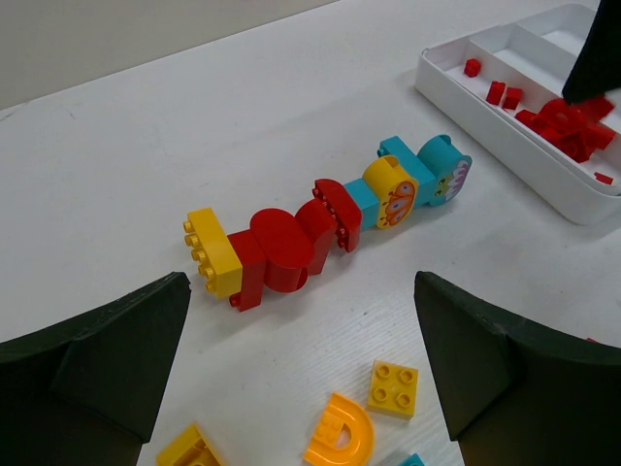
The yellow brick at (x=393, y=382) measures 3.1 cm across.
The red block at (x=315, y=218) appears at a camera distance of 29.6 cm.
